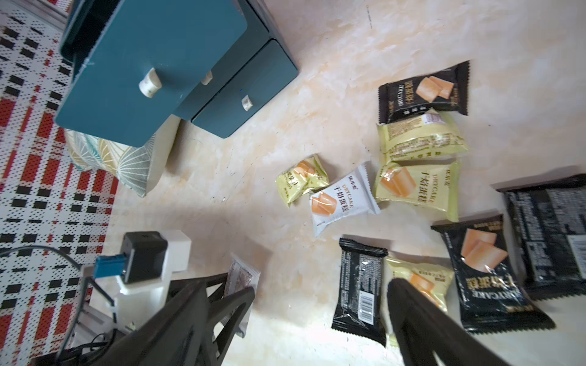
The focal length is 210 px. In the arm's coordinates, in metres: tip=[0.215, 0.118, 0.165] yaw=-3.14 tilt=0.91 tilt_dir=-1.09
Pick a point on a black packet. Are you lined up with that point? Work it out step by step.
Black packet: at (497, 308)
Spot straight below the gripper: (367, 273)
Gap right in the image ~ 0.097 m
Gap up in the image ~ -0.019 m
Image right, in the arm's axes = (cos(yaw), sin(yaw)) = (cos(-3.14), sin(-3.14)) = (-1.000, -0.002)
Image up, in the arm's axes = (-sin(yaw), cos(yaw)) = (0.002, -1.000)
Move = gap right * image right + gap up * image up = 0.097 * (-1.000, -0.002) + (-0.019) * (0.002, -1.000) = (-0.097, 0.019) m
New position = tip + move = (0.215, 0.118) + (-0.097, 0.019) = (0.118, 0.137) m
Length of the move = sqrt((-0.097)**2 + 0.019**2) = 0.099 m
Lined up (within 0.02 m)? 0.099 >= 0.02, so no
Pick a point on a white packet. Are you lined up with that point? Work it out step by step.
White packet: at (346, 199)
Spot straight below the gripper: (367, 273)
Gap right in the image ~ -0.014 m
Gap up in the image ~ 0.074 m
Image right, in the arm's axes = (cos(yaw), sin(yaw)) = (cos(-3.14), sin(-3.14)) = (-1.000, -0.002)
Image up, in the arm's axes = (-sin(yaw), cos(yaw)) = (0.002, -1.000)
Move = gap right * image right + gap up * image up = -0.014 * (-1.000, -0.002) + 0.074 * (0.002, -1.000) = (0.014, -0.074) m
New position = tip + move = (0.215, 0.118) + (0.014, -0.074) = (0.229, 0.044) m
Length of the move = sqrt(0.014**2 + (-0.074)**2) = 0.075 m
Lined up (within 0.02 m)? 0.075 >= 0.02, so no
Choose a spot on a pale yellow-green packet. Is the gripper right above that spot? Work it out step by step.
Pale yellow-green packet: at (424, 186)
Spot straight below the gripper: (367, 273)
Gap right in the image ~ 0.064 m
Gap up in the image ~ 0.078 m
Image right, in the arm's axes = (cos(yaw), sin(yaw)) = (cos(-3.14), sin(-3.14)) = (-1.000, -0.002)
Image up, in the arm's axes = (-sin(yaw), cos(yaw)) = (0.002, -1.000)
Move = gap right * image right + gap up * image up = 0.064 * (-1.000, -0.002) + 0.078 * (0.002, -1.000) = (-0.064, -0.078) m
New position = tip + move = (0.215, 0.118) + (-0.064, -0.078) = (0.151, 0.040) m
Length of the move = sqrt((-0.064)**2 + (-0.078)**2) = 0.101 m
Lined up (within 0.02 m)? 0.101 >= 0.02, so no
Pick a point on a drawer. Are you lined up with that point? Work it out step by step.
Drawer: at (269, 71)
Spot straight below the gripper: (367, 273)
Gap right in the image ~ -0.112 m
Gap up in the image ~ 0.266 m
Image right, in the arm's axes = (cos(yaw), sin(yaw)) = (cos(-3.14), sin(-3.14)) = (-1.000, -0.002)
Image up, in the arm's axes = (-sin(yaw), cos(yaw)) = (0.002, -1.000)
Move = gap right * image right + gap up * image up = -0.112 * (-1.000, -0.002) + 0.266 * (0.002, -1.000) = (0.113, -0.266) m
New position = tip + move = (0.215, 0.118) + (0.113, -0.266) = (0.328, -0.148) m
Length of the move = sqrt(0.113**2 + (-0.266)**2) = 0.289 m
Lined up (within 0.02 m)? 0.289 >= 0.02, so no
